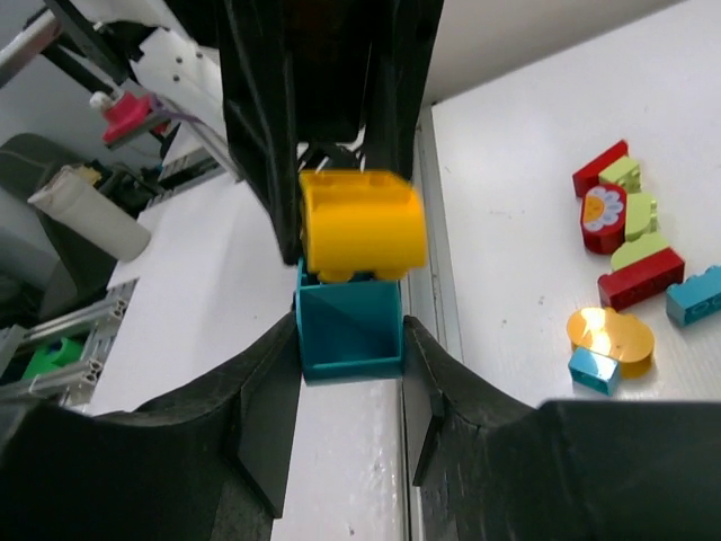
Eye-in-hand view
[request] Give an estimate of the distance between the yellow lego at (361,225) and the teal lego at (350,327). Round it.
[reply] roughly 4 cm
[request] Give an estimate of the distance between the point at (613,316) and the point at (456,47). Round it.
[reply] roughly 51 cm
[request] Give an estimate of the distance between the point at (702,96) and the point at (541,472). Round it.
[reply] roughly 59 cm
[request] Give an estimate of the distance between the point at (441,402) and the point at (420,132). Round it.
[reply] roughly 64 cm
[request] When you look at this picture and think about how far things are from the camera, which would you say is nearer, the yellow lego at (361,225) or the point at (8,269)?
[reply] the yellow lego at (361,225)
